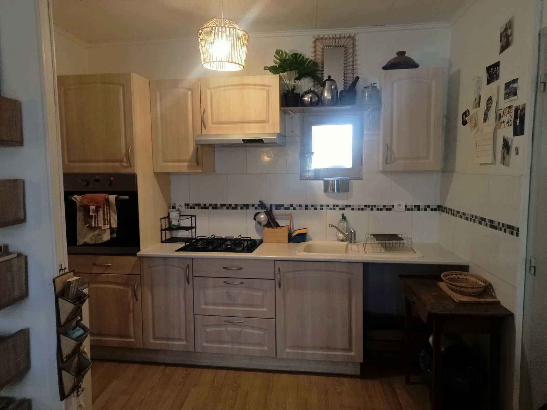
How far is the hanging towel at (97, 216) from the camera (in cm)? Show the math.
Edges: (94, 193), (94, 244)
Actual span ≈ 36.7 cm
Span in the image = 244 - 193 = 51 px
Focal length ≈ 440 px
Distance from the camera = focal length * actual span / span in the image = 440 * 36.7 / 51 = 316.6 cm
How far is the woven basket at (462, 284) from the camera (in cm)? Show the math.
Edges: (440, 275), (485, 290)
Actual span ≈ 27.4 cm
Span in the image = sqrt((485 - 440)^2 + (290 - 275)^2) = 47 px
Distance from the camera = focal length * actual span / span in the image = 440 * 27.4 / 47 = 256.5 cm
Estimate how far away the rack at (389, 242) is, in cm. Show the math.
Edges: (363, 244), (412, 244)
Actual span ≈ 37.0 cm
Span in the image = 412 - 363 = 49 px
Distance from the camera = focal length * actual span / span in the image = 440 * 37.0 / 49 = 332.2 cm
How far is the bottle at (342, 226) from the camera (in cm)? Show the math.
Edges: (343, 213), (342, 241)
Actual span ≈ 22.2 cm
Span in the image = sqrt((343 - 342)^2 + (241 - 213)^2) = 28 px
Distance from the camera = focal length * actual span / span in the image = 440 * 22.2 / 28 = 348.9 cm
